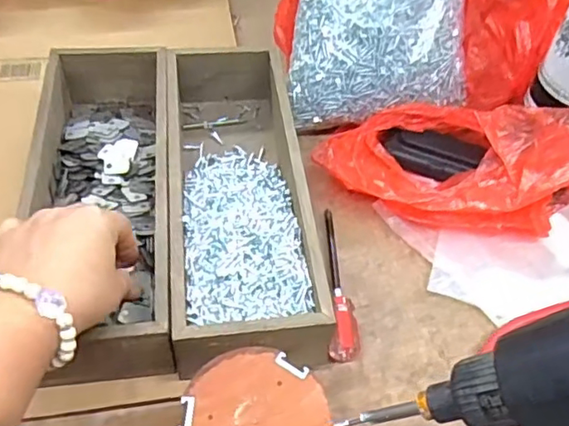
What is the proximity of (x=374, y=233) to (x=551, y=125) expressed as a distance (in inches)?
6.41

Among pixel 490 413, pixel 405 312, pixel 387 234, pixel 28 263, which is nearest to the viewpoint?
pixel 490 413

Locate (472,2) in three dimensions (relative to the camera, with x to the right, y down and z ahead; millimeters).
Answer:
(170, -190, 528)

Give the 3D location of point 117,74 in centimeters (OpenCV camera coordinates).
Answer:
(-15.1, -12.5, 52.8)

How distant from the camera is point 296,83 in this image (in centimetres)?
53.4

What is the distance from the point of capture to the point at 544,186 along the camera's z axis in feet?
1.520

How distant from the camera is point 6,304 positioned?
276 millimetres

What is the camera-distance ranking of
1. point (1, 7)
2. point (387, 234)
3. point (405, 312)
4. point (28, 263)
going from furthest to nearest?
point (1, 7) → point (387, 234) → point (405, 312) → point (28, 263)

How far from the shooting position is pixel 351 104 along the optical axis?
0.527 metres

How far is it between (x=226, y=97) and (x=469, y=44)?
8.96 inches

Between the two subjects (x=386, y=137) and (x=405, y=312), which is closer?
(x=405, y=312)

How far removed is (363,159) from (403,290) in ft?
0.393

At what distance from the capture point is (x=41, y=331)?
277mm

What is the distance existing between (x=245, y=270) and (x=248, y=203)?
63mm

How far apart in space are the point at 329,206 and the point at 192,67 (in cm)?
17.7

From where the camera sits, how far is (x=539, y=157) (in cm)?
46.2

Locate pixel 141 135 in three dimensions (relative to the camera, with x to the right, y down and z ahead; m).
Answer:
(-0.121, -0.065, 0.492)

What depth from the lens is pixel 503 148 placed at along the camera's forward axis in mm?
474

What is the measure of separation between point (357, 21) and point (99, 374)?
35.1 centimetres

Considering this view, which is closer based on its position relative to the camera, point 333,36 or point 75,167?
point 75,167

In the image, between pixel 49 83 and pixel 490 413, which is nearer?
pixel 490 413

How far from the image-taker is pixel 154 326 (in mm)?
348

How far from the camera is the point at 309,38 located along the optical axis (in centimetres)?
52.6
